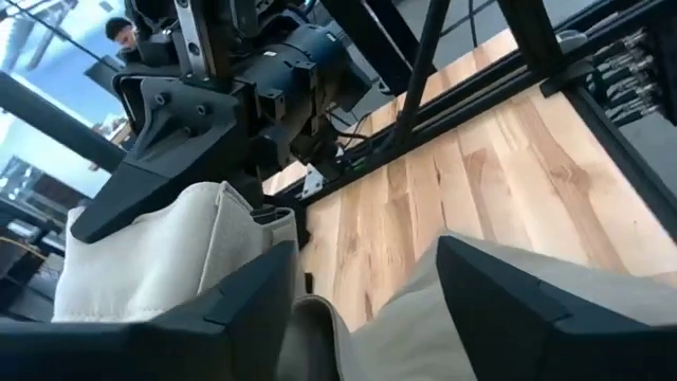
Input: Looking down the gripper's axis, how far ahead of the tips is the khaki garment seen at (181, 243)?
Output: ~0.009 m
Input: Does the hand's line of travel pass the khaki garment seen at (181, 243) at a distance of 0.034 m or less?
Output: No
